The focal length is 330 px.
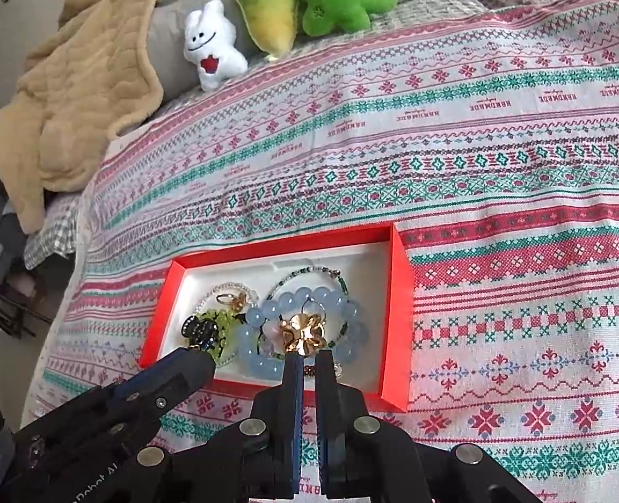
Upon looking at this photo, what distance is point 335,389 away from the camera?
9.5 cm

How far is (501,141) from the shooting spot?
236 mm

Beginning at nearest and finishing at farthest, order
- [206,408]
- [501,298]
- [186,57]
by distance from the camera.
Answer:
[501,298] < [206,408] < [186,57]

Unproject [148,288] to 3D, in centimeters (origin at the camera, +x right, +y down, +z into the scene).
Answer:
(-17.8, 3.8, 33.2)

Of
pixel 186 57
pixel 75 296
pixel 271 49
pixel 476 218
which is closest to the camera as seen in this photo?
pixel 476 218

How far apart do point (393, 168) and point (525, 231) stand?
0.12 m

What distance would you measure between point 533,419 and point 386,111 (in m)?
0.29

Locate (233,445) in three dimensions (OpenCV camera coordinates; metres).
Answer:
(-0.019, 0.047, 0.068)

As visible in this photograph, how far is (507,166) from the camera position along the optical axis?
222mm

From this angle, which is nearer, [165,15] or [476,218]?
[476,218]

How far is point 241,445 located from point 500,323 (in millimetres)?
163

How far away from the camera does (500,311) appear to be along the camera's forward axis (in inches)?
6.81

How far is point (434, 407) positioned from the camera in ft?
0.54

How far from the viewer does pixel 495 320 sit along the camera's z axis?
0.17m

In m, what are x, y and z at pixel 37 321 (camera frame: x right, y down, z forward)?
(-1.481, 0.342, 1.309)

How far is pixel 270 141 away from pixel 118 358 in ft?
0.98

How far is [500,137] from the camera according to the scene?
238 millimetres

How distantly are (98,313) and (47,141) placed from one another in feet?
2.68

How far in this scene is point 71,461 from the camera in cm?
7.5

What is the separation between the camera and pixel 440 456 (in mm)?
66

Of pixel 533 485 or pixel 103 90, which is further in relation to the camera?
pixel 103 90

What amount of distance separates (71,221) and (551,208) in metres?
1.03

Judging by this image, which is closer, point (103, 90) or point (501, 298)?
point (501, 298)
